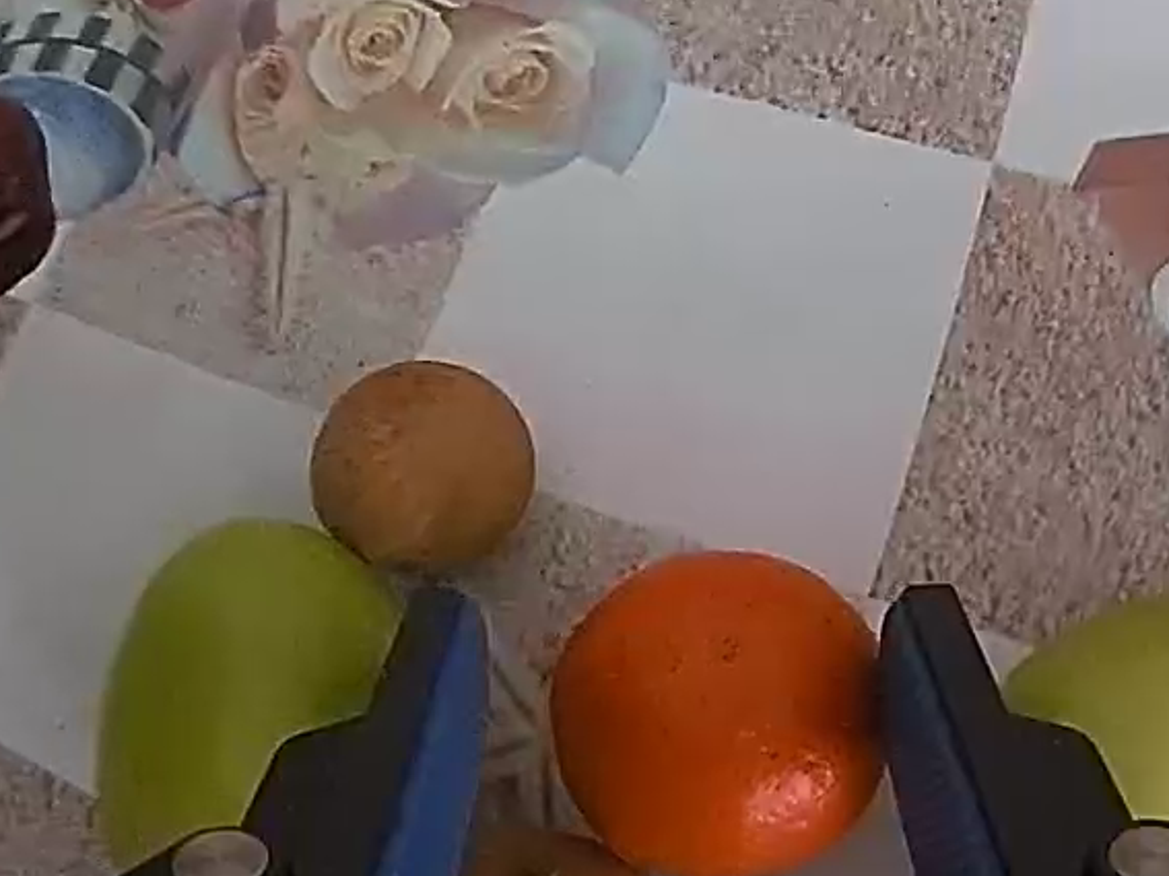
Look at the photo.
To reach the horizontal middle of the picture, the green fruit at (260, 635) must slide right.
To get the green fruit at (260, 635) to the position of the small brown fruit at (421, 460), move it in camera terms 1.4 cm to the right, 1.6 cm up and 1.8 cm forward.
